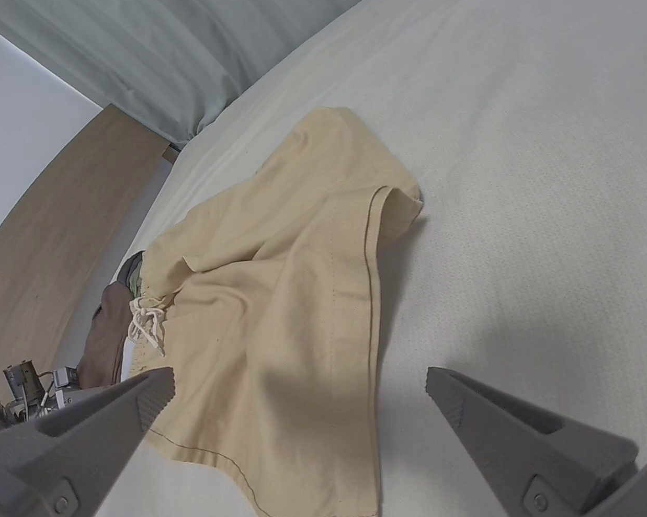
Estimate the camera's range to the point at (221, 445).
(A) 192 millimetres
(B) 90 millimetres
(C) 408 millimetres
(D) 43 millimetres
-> (A) 192 millimetres
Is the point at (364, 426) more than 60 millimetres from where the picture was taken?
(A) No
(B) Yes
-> (B) Yes
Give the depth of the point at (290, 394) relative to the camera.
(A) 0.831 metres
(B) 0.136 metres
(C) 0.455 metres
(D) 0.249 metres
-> (B) 0.136 metres
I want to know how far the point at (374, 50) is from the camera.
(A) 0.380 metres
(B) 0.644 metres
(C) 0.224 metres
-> (A) 0.380 metres
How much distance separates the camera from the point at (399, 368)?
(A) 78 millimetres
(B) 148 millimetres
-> (B) 148 millimetres
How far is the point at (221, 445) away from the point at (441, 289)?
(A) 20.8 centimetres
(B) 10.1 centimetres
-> (A) 20.8 centimetres
